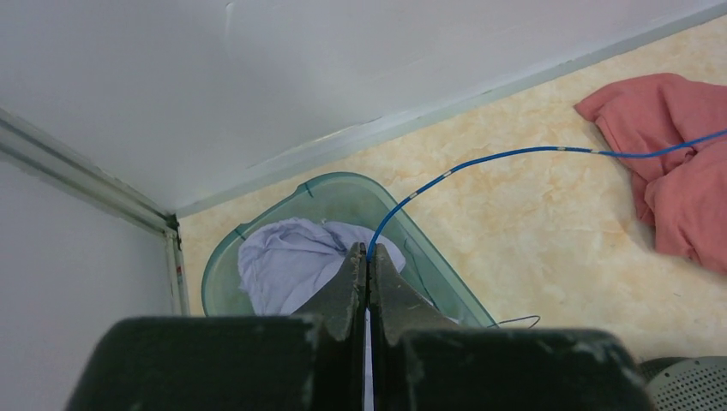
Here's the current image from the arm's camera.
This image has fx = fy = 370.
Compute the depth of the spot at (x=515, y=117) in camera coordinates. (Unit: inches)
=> 21.9 in
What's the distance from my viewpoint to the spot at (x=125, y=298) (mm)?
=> 467 mm
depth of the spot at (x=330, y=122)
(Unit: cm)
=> 55.5 cm
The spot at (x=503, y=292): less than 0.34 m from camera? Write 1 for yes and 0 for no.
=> 0
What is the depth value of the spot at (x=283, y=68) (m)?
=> 0.443 m
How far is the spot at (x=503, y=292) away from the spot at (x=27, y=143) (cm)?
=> 56.0 cm
